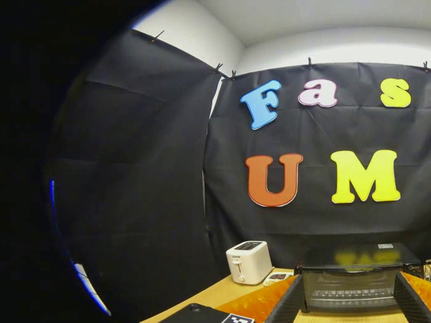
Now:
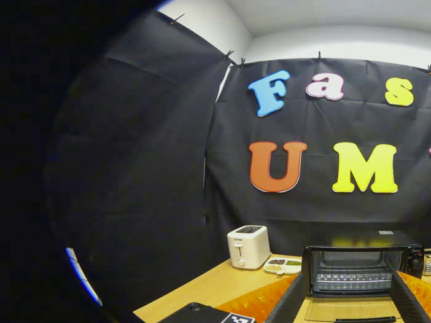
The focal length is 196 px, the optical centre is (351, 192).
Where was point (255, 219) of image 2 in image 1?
[257, 234]
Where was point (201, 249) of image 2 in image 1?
[206, 264]
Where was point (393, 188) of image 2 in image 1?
[396, 196]
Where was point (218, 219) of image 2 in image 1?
[221, 235]
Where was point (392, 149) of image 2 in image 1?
[392, 154]
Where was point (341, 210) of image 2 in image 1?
[342, 222]
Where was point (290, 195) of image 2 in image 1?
[290, 209]
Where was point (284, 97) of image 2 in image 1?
[277, 108]
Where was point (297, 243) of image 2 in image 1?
[299, 256]
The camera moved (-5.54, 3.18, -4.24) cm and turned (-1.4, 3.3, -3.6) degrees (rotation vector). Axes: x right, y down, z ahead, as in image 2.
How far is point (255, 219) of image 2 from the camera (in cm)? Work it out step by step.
In image 1: (257, 234)
Lens distortion: too large to triangulate
Depth by eye ≈ 97.0 cm
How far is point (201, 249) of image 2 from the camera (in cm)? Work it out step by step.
In image 1: (206, 264)
Lens distortion: too large to triangulate
Depth by eye ≈ 82.9 cm
